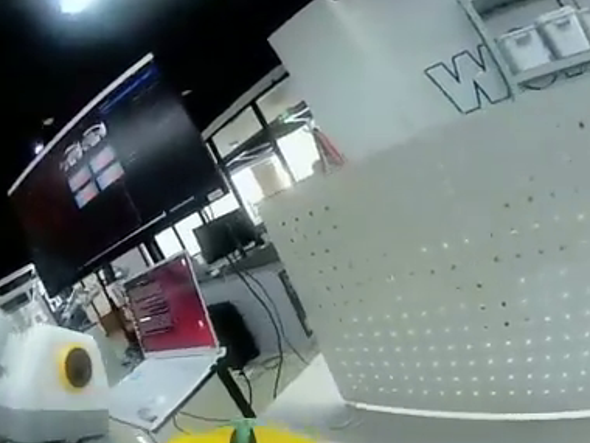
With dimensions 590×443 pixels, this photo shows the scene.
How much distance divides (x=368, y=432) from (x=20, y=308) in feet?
19.637

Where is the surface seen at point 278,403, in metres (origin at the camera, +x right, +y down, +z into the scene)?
(-0.023, 0.369, 0.599)

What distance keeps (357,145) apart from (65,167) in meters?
2.454

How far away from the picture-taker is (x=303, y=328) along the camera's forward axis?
2.473 metres

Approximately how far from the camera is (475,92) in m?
2.198

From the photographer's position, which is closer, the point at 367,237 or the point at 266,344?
the point at 367,237

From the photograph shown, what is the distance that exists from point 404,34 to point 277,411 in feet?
9.168

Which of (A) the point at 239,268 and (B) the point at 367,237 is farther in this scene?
(A) the point at 239,268

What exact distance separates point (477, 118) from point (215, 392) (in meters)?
2.489

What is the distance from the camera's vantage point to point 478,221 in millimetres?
294

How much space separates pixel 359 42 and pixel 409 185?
268.3 centimetres

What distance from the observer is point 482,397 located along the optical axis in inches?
13.30

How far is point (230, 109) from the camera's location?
4.309 m

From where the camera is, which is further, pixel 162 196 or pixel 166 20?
pixel 166 20

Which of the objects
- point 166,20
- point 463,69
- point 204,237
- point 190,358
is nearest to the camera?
point 190,358

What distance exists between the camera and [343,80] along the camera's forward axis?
2.663 metres

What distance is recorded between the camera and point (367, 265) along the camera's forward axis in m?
0.395

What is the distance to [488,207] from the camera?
0.931 feet

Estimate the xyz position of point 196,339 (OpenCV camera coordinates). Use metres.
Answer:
(-0.227, 0.274, 0.706)

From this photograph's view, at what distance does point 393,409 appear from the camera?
1.462 ft

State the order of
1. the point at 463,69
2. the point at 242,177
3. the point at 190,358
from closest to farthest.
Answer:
the point at 190,358
the point at 463,69
the point at 242,177

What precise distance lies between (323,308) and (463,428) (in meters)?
0.276

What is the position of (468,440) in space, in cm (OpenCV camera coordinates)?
(24.6, 26.8, 31.8)
